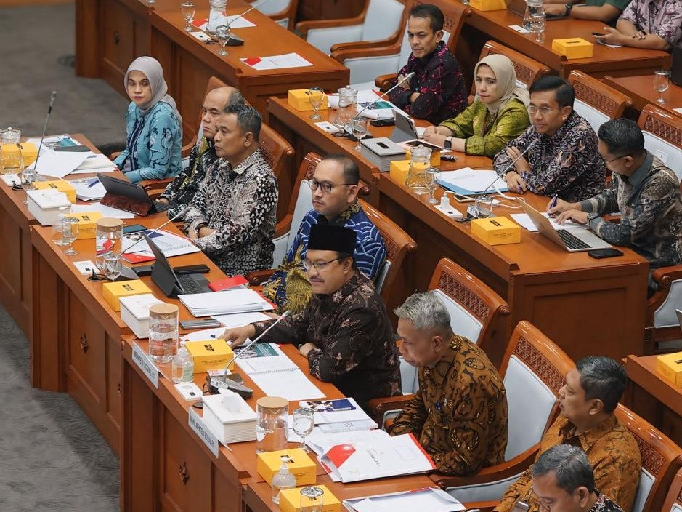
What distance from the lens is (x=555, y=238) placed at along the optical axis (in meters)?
10.7

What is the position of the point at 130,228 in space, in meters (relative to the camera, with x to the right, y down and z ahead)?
(-0.86, -0.11, 11.44)

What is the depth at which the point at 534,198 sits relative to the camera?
1184cm

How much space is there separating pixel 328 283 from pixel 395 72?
7073 mm

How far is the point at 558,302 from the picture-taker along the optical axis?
1047 centimetres

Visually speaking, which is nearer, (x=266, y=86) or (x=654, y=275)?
(x=654, y=275)

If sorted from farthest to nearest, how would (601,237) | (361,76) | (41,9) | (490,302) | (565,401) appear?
(41,9) > (361,76) > (601,237) > (490,302) > (565,401)

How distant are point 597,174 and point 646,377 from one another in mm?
2867

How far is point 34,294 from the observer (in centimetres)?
1147

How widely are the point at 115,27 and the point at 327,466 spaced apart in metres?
10.5

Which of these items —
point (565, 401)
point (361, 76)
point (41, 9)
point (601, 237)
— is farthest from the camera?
point (41, 9)

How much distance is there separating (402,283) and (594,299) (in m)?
1.65

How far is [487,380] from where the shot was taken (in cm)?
839

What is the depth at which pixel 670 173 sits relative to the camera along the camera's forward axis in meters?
10.9

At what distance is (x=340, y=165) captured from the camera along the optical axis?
34.4 feet

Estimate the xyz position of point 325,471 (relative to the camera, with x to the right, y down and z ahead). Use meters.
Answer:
(-0.05, 0.61, 7.97)

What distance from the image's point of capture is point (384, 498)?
7731 millimetres

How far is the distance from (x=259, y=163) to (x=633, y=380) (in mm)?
2696

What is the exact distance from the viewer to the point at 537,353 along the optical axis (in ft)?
28.6

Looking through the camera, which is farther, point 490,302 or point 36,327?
point 36,327

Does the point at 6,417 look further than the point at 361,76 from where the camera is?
No

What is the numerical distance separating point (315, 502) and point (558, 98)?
4.62 m

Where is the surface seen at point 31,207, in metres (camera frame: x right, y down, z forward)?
(-1.27, -0.20, 11.51)
